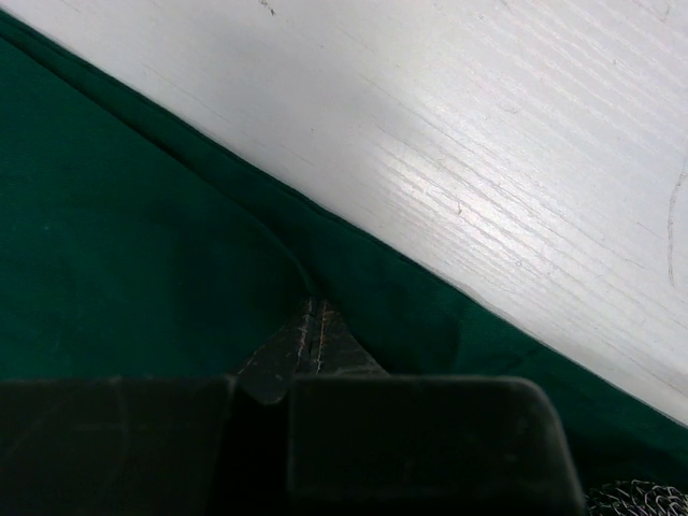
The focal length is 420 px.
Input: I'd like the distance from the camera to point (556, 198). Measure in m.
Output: 0.145
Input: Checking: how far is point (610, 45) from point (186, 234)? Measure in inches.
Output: 6.0
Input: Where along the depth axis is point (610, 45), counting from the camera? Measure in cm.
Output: 13.0
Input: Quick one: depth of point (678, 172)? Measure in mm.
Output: 140
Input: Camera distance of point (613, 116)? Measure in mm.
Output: 136
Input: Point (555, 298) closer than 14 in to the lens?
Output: Yes.
